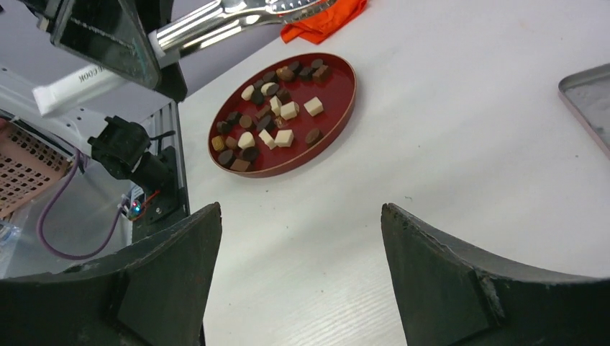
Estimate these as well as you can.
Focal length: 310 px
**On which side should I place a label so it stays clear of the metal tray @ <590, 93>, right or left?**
Left

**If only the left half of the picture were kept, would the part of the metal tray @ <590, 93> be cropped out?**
Yes

